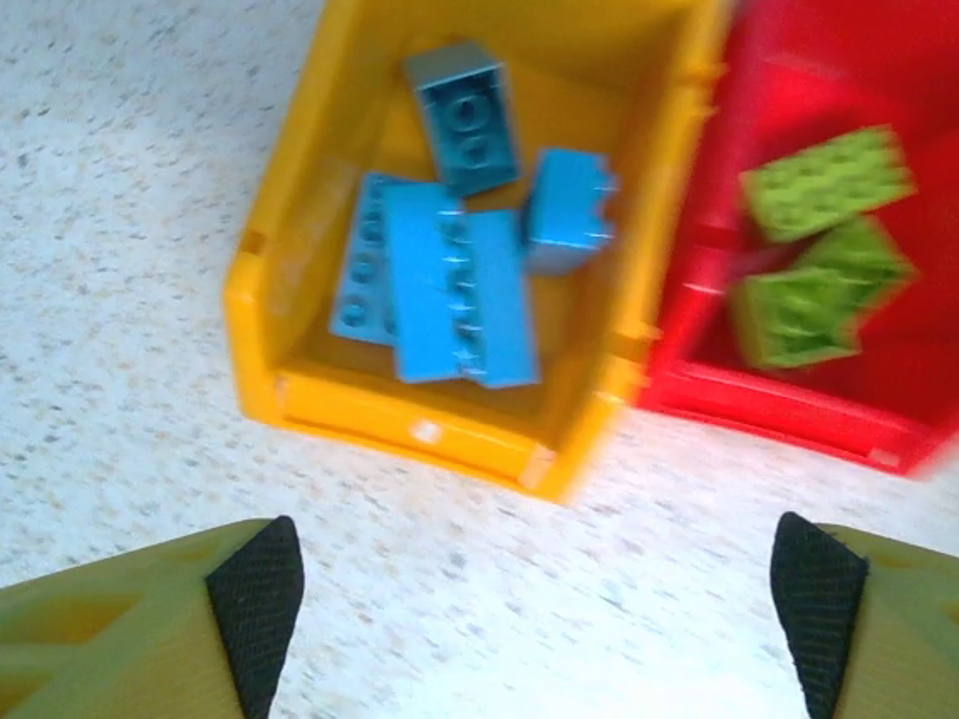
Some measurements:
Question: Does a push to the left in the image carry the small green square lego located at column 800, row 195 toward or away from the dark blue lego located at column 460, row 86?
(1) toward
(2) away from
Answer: 1

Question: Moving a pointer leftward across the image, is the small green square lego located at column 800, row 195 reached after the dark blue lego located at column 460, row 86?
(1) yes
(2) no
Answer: 2

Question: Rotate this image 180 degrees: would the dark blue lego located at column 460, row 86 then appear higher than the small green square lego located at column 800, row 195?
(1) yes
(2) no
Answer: 2

